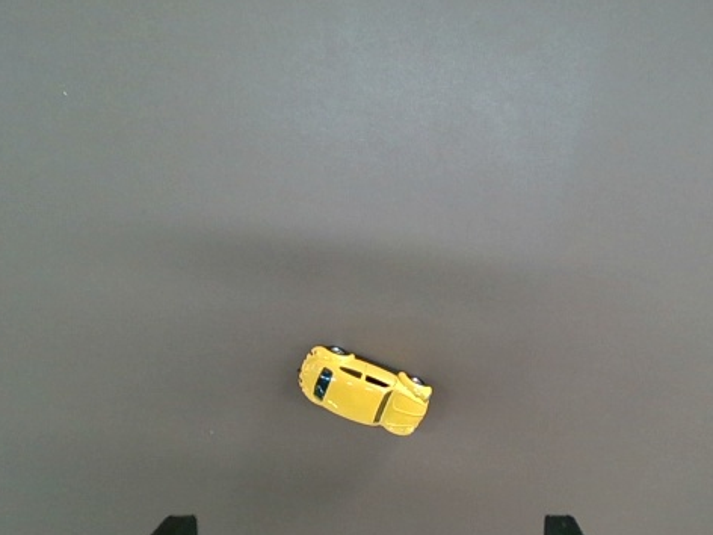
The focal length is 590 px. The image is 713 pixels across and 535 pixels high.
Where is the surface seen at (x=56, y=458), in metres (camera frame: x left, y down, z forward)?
(0.255, 0.164, 0.512)

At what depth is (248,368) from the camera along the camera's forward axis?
48.6cm

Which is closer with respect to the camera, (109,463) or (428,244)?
(428,244)

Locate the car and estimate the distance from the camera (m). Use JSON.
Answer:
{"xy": [366, 390], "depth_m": 0.444}

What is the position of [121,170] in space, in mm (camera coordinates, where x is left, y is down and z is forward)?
(177, -73, 465)

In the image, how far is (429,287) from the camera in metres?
0.463

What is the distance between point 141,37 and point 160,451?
1.074ft

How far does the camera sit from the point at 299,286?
0.471 m

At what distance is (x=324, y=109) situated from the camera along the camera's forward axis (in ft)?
1.464

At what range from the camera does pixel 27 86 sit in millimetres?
460

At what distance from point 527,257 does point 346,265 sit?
0.469 ft

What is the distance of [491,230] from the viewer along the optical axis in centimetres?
45.2

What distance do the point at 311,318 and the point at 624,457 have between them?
0.292 m

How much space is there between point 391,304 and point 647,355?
0.215 metres

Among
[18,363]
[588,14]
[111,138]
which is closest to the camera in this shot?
[588,14]

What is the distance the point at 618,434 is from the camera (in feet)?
1.549

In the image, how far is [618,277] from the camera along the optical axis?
450 millimetres

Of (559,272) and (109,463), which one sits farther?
(109,463)
